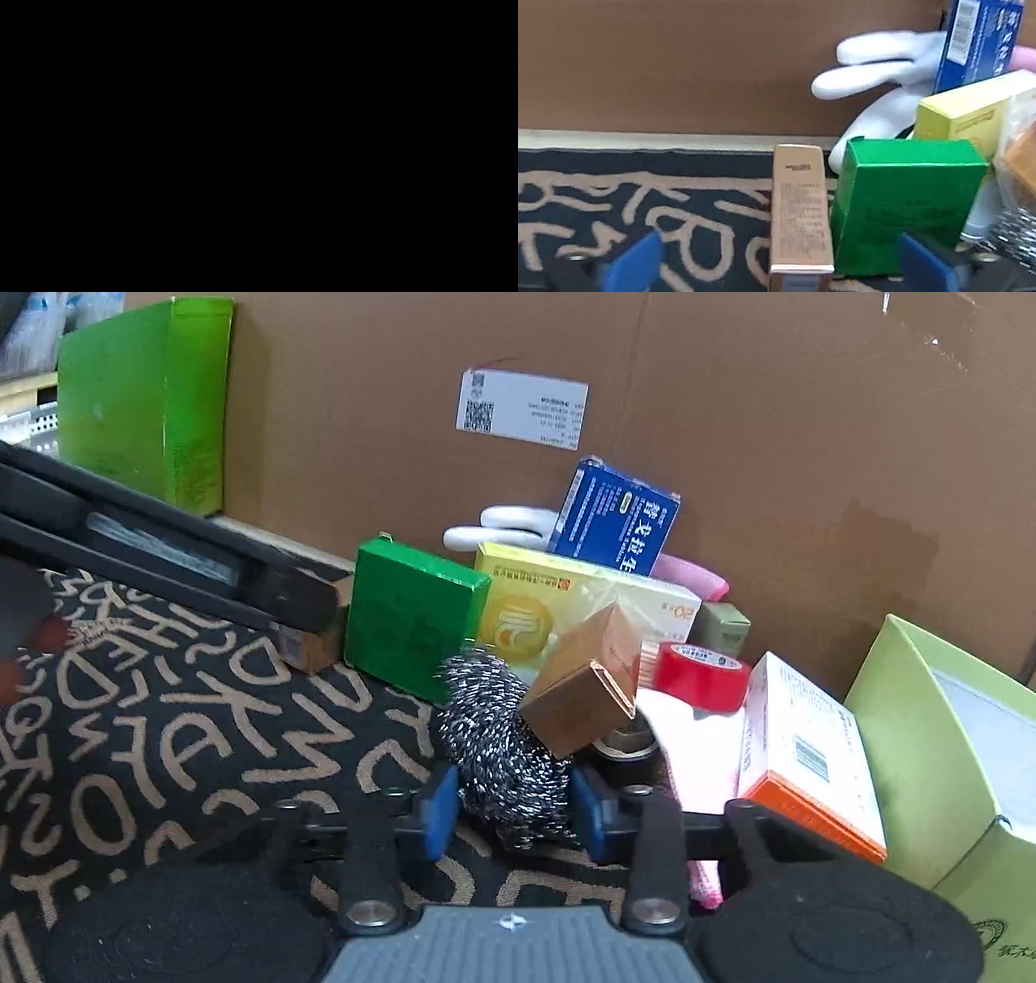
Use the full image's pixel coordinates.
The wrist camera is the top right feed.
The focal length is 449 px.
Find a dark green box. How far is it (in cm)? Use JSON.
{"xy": [907, 204], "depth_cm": 17.8}
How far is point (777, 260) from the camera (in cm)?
16.4
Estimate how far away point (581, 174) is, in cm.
24.2
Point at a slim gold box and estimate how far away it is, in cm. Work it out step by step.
Position in the image: (801, 222)
Edges: (770, 229), (830, 231)
Apparent span = sqrt((830 - 770)^2 + (231 - 229)^2) = 60 px
Physical span: about 2.4 cm
Distance = focal length * physical span / apparent span = 449 * 2.4 / 60 = 18.0 cm
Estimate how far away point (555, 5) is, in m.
0.23
